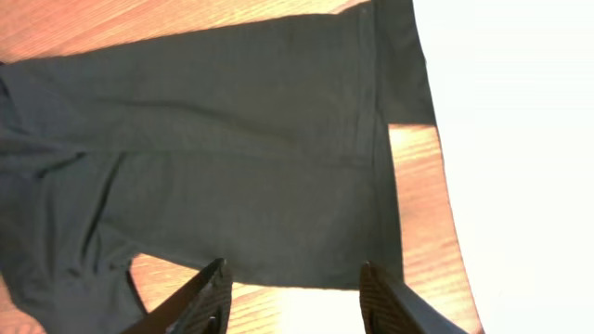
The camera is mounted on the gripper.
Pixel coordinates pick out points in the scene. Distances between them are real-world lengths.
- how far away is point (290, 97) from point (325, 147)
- Straight line: 2.8 in.
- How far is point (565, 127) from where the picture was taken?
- 11.2 in.
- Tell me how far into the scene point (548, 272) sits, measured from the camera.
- About 11.9 in from the camera.
